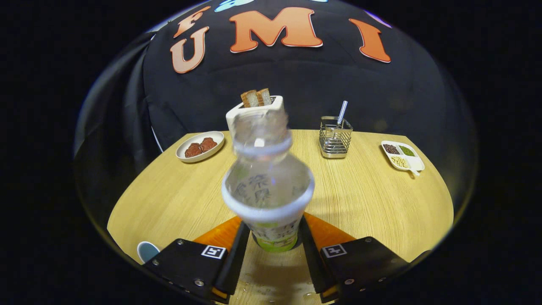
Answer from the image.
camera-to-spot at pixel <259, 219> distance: 7.3 cm
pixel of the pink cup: can't see any pink cup
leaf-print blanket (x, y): not in frame
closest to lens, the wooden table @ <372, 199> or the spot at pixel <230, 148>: the wooden table @ <372, 199>
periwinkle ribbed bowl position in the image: not in the image
